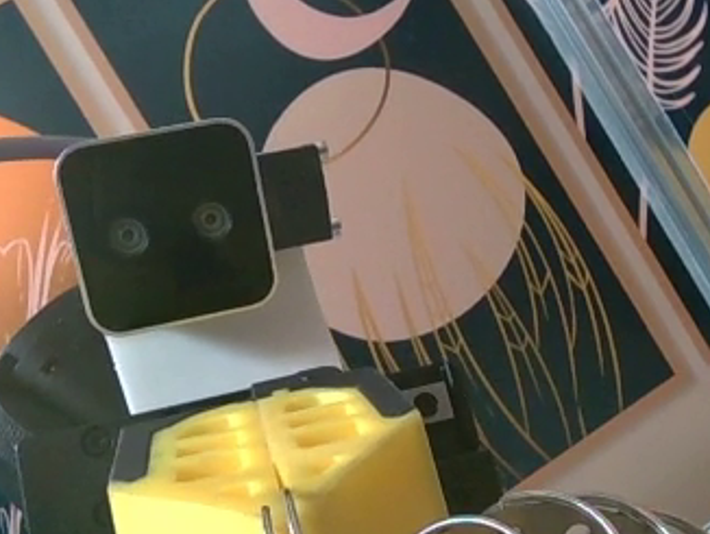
Out of the spot at [273, 469] and the spot at [66, 40], which is closer in?
spot at [273, 469]
In the actual world, the spot at [600, 175] is how far from the spot at [66, 40] (cm)? Number only.
50.7
Is the spot at [434, 319] nearer to the point the photo was taken from than the spot at [90, 382]? (yes/no)
no
Camera-to-spot at [401, 173] range (cm)? Number only.
80.4
What's the camera depth reading for the spot at [600, 175] (cm)? Number only.
83.6
distance from camera to the spot at [517, 282] (cm)? Number only.
81.4
Q: distance between the spot at [401, 173] and the spot at [517, 282] (cm)? Number only.
14.9
